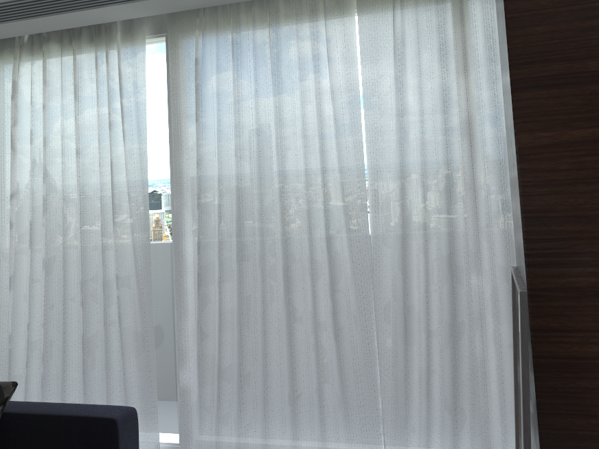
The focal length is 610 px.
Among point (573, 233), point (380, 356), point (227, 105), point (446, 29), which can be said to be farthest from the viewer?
point (227, 105)

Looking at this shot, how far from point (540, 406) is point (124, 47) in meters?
3.09

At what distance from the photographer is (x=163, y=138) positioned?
3630 mm

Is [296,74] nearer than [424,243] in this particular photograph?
No

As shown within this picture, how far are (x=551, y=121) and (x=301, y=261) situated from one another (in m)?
2.10

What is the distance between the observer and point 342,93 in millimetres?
3153

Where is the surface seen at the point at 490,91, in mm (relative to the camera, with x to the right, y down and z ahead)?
(927, -644, 2881)

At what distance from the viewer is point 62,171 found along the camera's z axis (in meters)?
3.71

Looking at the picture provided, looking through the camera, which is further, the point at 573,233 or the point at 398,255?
the point at 398,255

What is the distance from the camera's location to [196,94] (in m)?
3.32

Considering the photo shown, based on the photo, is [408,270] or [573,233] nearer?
[573,233]

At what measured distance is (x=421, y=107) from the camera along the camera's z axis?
9.85 feet

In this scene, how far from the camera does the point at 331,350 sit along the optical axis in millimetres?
3237

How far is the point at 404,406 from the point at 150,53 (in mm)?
2464

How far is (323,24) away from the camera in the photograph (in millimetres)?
3166

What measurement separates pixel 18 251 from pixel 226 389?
157cm

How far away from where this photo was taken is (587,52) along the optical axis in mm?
1257

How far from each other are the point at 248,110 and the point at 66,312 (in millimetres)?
1646

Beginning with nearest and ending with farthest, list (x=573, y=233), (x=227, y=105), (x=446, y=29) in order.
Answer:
(x=573, y=233)
(x=446, y=29)
(x=227, y=105)

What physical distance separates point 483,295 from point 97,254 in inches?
87.8

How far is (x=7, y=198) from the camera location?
152 inches

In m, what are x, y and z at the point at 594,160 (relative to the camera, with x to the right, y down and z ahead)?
(0.62, -0.13, 1.26)

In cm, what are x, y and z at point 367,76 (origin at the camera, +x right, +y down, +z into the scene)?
(36, -77, 309)
